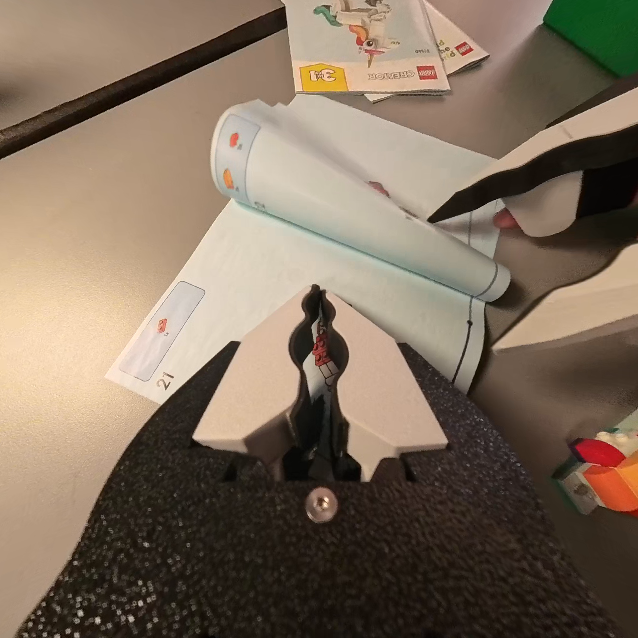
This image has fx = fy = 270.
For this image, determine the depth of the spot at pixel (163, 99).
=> roughly 7.8 inches
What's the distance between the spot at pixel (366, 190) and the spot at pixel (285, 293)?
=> roughly 2.8 inches
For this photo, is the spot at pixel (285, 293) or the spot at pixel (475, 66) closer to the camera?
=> the spot at pixel (285, 293)
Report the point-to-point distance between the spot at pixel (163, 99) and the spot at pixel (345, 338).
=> roughly 9.1 inches
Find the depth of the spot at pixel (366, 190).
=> roughly 5.7 inches
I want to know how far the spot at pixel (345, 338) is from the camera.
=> roughly 3.9 inches
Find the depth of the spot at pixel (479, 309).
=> roughly 6.3 inches
